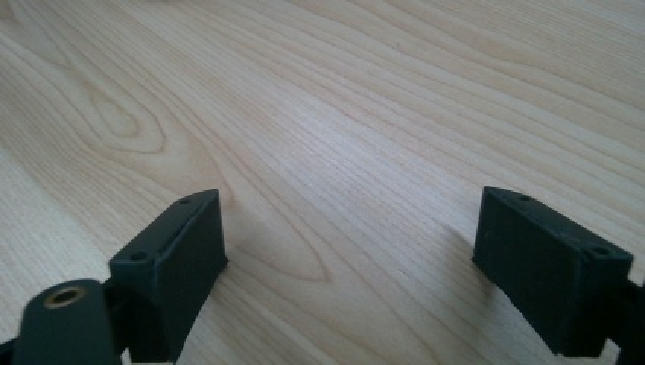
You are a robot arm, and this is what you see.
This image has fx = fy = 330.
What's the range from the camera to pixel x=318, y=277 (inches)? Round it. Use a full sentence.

The z-distance from the camera to pixel x=318, y=277 is 4 in.

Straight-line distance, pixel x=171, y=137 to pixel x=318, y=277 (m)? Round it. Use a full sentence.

The distance separating pixel x=171, y=137 and pixel x=318, y=277 is roughly 0.08 m.

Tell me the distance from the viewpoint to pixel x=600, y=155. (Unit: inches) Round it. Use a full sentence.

The range from the camera to pixel x=600, y=155 is 5 in.

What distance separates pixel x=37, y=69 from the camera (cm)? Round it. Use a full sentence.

The range from the camera to pixel x=37, y=69 is 14 cm.

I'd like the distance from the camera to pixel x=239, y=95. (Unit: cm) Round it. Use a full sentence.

The distance from the camera to pixel x=239, y=95 is 13 cm.

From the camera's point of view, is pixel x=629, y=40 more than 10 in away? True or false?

False

